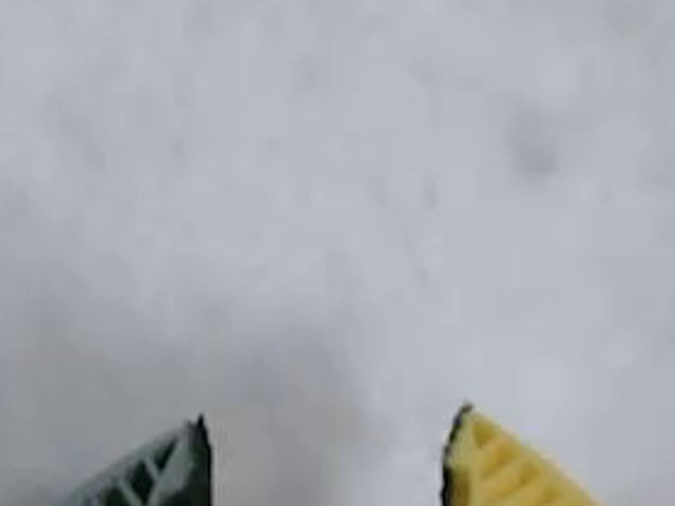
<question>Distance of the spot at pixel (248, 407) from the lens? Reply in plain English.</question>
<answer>It's about 15.0 cm away.</answer>
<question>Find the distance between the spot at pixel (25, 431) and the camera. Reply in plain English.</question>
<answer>Close to 14.8 cm.</answer>
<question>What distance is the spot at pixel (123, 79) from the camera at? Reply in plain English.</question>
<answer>I'd estimate 15.5 cm.</answer>
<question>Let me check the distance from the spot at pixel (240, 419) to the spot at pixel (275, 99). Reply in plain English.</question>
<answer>That's roughly 4.5 cm.</answer>
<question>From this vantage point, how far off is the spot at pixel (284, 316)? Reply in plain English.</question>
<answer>Depth: 15.2 cm.</answer>
